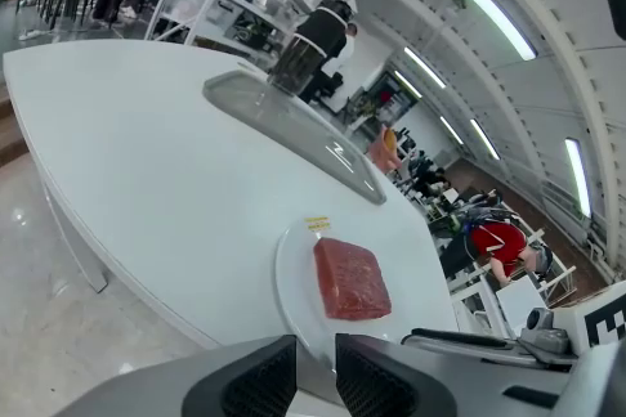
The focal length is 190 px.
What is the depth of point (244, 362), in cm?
7.0
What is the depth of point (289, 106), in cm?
37.6
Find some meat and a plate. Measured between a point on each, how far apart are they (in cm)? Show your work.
Meat: pixel (350, 281), depth ≈ 13.8 cm
Plate: pixel (293, 278), depth ≈ 13.3 cm
Gap in the image plane ≈ 4.1 cm
Depth gap = 13.8 - 13.3 = 0.5 cm
Total distance = sqrt(gap in the image plane^2 + depth gap^2) = sqrt(4.1^2 + 0.5^2) = 4.1 cm
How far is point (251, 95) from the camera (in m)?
0.284
